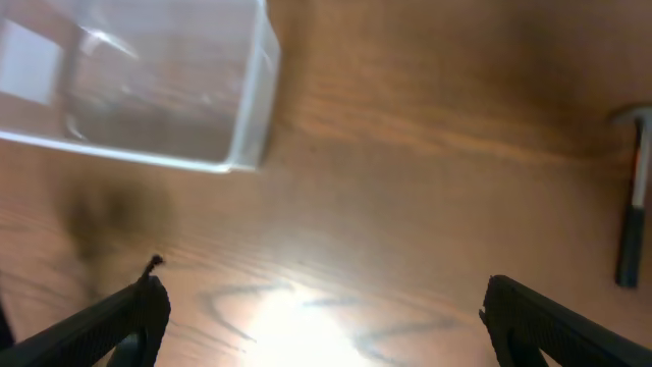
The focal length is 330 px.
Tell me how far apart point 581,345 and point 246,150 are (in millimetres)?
327

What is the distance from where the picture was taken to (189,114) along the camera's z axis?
422 millimetres

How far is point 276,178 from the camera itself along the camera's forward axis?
398 millimetres

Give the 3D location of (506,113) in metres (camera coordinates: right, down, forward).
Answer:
(0.203, -0.075, 0.363)

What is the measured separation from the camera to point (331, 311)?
37.7 cm

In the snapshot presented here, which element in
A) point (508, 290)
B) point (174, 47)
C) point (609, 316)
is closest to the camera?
point (508, 290)

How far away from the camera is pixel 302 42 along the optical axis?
40.6cm

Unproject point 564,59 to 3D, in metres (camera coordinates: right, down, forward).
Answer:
(0.264, -0.134, 0.357)

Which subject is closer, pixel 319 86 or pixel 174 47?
pixel 319 86

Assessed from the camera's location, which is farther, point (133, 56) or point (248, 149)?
point (133, 56)

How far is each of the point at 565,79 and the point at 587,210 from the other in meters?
0.14

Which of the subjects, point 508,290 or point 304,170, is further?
point 304,170

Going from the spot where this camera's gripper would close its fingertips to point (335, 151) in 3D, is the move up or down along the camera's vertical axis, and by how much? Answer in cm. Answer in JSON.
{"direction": "up", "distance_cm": 7.1}

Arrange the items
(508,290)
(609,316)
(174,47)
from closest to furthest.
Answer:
(508,290) < (609,316) < (174,47)

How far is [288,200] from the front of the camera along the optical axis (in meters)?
0.39

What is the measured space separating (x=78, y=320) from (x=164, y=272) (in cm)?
38.6

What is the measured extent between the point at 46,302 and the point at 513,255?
584 mm

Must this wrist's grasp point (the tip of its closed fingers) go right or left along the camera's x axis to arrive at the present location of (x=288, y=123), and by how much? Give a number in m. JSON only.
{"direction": "left", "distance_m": 0.041}

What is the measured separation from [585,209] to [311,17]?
1.233 ft

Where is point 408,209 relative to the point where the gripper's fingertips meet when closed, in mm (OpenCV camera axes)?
(96, -4, 277)

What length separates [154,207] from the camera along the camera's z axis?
0.42 metres

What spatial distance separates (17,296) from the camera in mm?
442

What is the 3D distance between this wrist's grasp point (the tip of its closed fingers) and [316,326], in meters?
0.31

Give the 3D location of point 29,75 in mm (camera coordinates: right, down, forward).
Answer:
(-357, -129, 397)

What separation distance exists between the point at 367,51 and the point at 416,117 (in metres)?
0.10

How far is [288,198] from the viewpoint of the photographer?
394 mm

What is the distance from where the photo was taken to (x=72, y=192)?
441 mm
